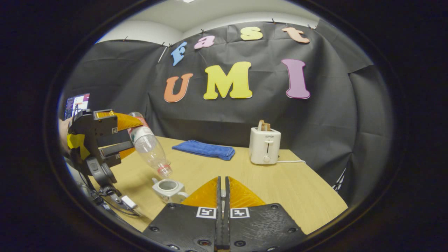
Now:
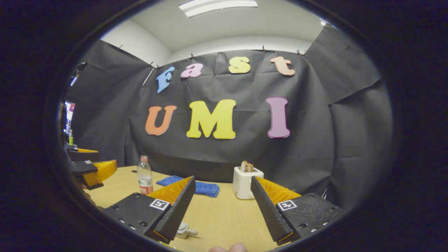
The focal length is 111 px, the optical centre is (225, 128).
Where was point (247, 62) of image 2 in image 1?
[259, 31]
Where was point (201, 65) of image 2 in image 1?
[212, 37]
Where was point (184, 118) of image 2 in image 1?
[201, 83]
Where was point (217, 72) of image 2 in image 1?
[230, 41]
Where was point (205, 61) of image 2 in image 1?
[216, 33]
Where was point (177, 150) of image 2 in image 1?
[194, 114]
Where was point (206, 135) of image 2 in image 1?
[223, 95]
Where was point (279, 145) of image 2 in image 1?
[299, 107]
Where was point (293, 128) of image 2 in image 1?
[313, 92]
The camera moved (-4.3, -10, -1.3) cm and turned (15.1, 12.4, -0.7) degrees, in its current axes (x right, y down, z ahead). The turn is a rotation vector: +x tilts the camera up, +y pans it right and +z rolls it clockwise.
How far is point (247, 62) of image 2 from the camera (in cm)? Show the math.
In image 1: (259, 31)
Lens distortion: too large to triangulate
Depth ≈ 85.8 cm
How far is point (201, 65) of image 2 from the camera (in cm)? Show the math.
In image 1: (212, 37)
Lens distortion: too large to triangulate
Depth ≈ 94.0 cm
